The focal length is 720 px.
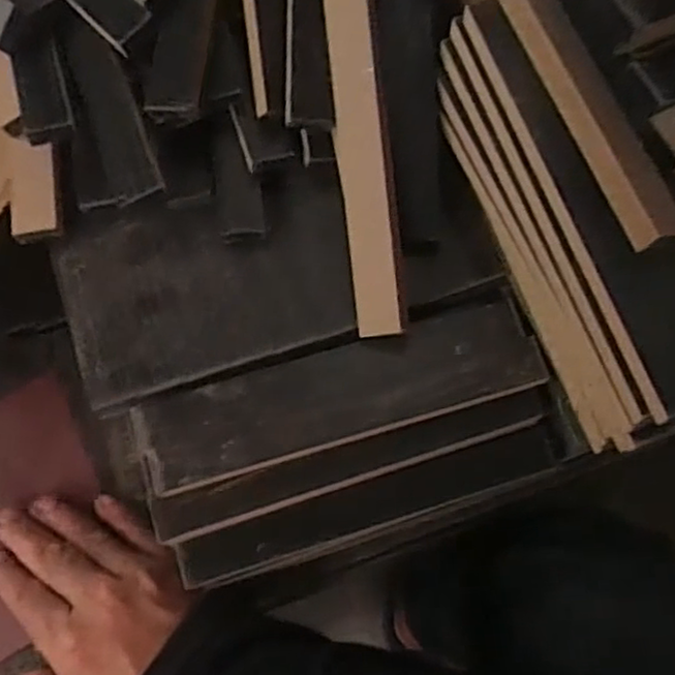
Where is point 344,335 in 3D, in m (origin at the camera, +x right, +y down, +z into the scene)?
(0.003, -0.001, 0.318)

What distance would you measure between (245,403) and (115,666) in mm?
126

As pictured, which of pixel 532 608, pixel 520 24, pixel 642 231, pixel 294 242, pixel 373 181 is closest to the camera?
pixel 642 231

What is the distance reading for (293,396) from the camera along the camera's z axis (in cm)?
31.2

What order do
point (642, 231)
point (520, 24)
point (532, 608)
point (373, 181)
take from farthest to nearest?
point (532, 608)
point (373, 181)
point (520, 24)
point (642, 231)

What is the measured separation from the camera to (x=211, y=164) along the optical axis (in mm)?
354

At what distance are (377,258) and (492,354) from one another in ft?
0.214

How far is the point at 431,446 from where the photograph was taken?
0.316m

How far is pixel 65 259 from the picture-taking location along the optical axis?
1.119 feet

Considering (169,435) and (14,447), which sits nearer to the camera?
(169,435)

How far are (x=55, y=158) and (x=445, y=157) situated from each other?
178 mm

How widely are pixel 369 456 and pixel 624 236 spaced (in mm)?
140

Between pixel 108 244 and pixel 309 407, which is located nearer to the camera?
pixel 309 407

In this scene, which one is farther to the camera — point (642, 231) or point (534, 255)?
point (534, 255)

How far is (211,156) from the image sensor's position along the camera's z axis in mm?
355

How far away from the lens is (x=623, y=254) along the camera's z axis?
0.237 m

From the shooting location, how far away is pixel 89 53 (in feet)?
1.120

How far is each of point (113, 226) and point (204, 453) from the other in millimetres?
119

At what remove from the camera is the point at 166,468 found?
30.3cm

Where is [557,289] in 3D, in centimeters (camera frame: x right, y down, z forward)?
(8.3, -1.8, 26.9)

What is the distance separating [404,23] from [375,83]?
0.083ft

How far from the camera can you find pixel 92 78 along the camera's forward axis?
341 mm

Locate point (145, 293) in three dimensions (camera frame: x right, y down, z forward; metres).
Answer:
(-0.088, -0.020, 0.332)
